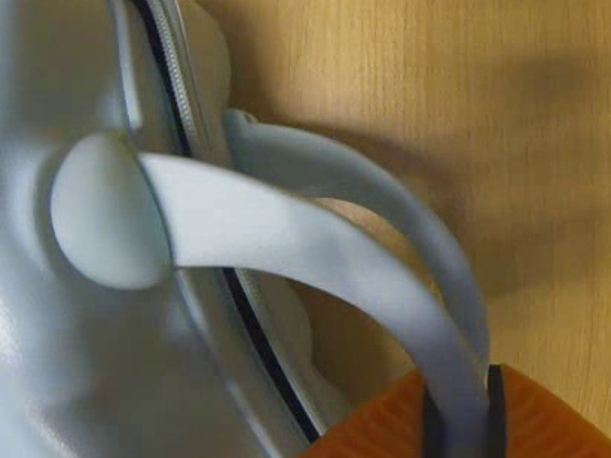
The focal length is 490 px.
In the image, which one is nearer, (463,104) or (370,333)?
(463,104)

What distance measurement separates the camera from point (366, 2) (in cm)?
18.8

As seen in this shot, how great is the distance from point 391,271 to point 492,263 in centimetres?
13.0

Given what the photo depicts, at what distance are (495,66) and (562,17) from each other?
0.148ft

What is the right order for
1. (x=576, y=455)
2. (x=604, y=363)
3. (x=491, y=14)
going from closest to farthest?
1. (x=576, y=455)
2. (x=491, y=14)
3. (x=604, y=363)

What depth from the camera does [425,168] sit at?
20.4 centimetres

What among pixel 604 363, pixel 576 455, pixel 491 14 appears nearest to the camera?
pixel 576 455

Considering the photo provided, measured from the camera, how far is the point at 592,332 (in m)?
0.209

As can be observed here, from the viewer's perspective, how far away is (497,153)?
0.638 ft

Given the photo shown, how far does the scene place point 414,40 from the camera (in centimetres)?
18.8

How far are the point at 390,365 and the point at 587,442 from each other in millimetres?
147

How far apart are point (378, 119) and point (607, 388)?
0.689 ft

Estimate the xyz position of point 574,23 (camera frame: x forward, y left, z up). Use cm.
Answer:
(17.4, -11.8, 11.0)

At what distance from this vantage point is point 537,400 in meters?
0.105

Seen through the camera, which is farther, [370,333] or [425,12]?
[370,333]

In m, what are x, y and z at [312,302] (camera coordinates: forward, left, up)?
(0.226, -0.002, -0.039)

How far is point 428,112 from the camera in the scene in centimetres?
19.5

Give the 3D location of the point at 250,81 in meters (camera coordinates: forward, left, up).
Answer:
(0.207, 0.028, 0.074)

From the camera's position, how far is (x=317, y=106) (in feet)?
0.669

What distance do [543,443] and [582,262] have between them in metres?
0.144

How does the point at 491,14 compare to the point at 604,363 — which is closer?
the point at 491,14

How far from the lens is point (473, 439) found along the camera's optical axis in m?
0.109

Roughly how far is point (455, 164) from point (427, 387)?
12.4 cm
